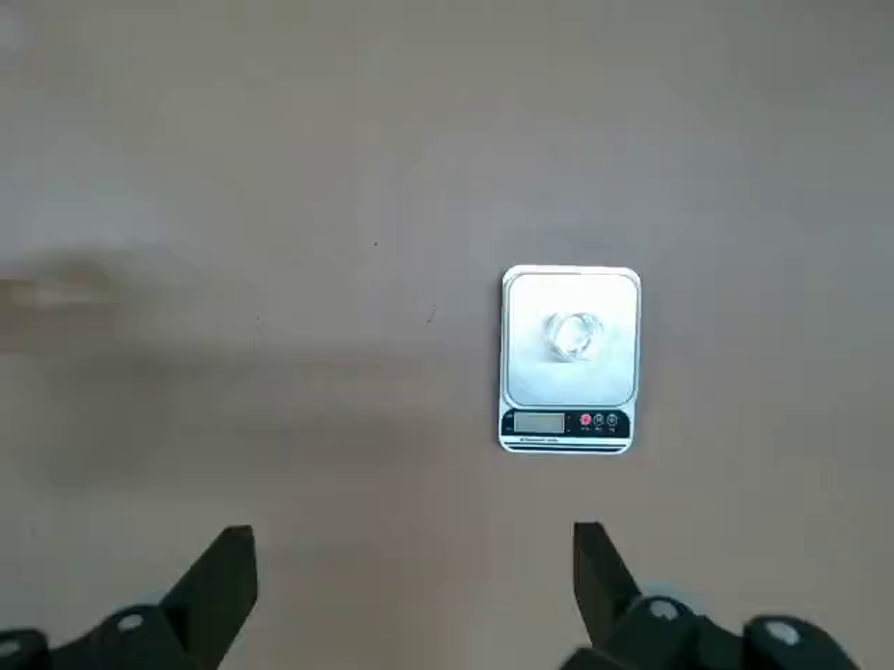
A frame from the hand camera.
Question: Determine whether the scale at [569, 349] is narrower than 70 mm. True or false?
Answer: False

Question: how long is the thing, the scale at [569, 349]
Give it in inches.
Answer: Looks like 8.0 in.

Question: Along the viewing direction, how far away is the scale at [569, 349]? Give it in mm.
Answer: Roughly 564 mm.

